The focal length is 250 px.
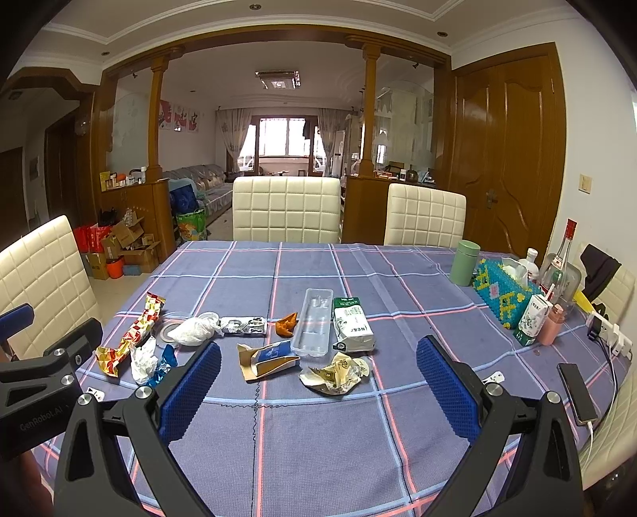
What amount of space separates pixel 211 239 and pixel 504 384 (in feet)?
10.323

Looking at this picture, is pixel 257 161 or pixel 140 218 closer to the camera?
pixel 140 218

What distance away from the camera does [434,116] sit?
1948 millimetres

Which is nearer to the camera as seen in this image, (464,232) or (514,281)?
(514,281)

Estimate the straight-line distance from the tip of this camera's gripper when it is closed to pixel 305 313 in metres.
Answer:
0.320

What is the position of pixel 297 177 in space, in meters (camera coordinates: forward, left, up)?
(0.847, 0.074, 0.339)

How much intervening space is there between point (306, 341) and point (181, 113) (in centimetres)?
482.0

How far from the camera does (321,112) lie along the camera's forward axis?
15.569 feet

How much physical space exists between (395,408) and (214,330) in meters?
0.300

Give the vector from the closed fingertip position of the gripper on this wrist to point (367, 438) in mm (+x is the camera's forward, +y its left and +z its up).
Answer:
(106, -56, -161)

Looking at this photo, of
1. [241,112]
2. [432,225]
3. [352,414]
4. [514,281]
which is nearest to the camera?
[352,414]

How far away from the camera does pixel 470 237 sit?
5.580 feet

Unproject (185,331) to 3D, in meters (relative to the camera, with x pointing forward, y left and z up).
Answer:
(0.335, 0.208, -0.096)

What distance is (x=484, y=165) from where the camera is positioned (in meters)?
1.440

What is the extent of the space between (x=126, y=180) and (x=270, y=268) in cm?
246.5

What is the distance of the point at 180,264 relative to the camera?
59.6 cm

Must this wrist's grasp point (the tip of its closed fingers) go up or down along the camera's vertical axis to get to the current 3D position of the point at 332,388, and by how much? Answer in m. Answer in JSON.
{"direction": "down", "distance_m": 0.111}

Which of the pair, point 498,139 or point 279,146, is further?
point 279,146

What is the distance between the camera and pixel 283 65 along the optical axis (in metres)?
2.739

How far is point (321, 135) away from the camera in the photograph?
16.172ft

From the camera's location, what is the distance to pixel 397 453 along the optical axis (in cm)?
21.3

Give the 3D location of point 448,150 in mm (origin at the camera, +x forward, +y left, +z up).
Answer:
(1874, -1230, 1137)

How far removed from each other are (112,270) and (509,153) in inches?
140.33

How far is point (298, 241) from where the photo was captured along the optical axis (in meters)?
0.901

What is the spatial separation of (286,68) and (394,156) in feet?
7.866

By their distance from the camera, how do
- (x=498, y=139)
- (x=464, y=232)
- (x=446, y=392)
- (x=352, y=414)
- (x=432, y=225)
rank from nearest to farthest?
(x=446, y=392), (x=352, y=414), (x=432, y=225), (x=498, y=139), (x=464, y=232)

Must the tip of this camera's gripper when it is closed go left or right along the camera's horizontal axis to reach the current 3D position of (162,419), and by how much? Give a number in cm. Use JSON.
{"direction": "left", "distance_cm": 5.3}
